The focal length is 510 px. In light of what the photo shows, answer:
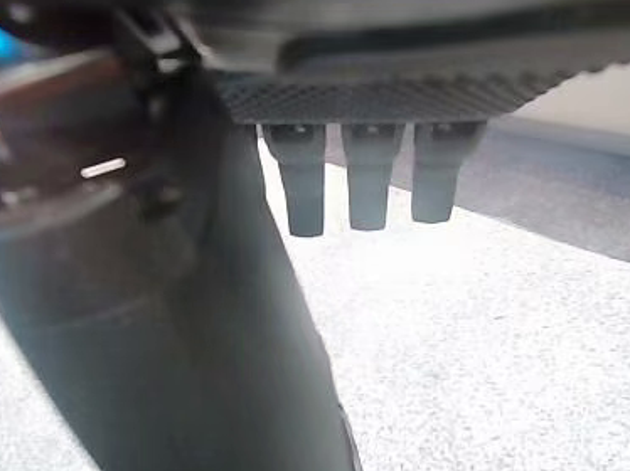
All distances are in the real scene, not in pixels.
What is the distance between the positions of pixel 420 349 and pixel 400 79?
1.715ft

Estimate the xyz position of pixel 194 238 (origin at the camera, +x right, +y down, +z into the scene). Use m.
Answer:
(-0.015, 0.000, 0.066)

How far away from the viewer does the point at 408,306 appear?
614mm

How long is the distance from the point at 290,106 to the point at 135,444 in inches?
2.14

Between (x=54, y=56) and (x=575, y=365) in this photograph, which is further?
(x=575, y=365)

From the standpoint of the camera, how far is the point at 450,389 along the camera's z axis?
1.657 ft

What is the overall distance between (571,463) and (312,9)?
0.47 meters

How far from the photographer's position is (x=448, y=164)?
11.5cm

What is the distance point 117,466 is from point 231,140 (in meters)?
0.05

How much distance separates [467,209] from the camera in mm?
743

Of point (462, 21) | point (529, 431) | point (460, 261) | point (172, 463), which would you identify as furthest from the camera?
point (460, 261)

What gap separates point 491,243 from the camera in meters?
0.67

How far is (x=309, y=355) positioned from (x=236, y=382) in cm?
1.6

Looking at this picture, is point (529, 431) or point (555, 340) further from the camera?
point (555, 340)

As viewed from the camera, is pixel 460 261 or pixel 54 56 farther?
pixel 460 261

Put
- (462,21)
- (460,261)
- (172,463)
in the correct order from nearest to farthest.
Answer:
(462,21) → (172,463) → (460,261)

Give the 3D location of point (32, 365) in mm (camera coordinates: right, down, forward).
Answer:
(-37, 17, 66)

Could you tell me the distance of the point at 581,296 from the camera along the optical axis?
21.83 inches

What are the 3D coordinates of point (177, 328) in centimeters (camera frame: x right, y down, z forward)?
(-1.8, 1.2, 6.7)

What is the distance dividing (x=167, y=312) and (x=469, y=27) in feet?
0.16

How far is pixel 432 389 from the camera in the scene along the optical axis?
0.51 meters

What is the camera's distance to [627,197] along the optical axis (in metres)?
0.67

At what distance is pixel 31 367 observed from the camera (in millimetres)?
67
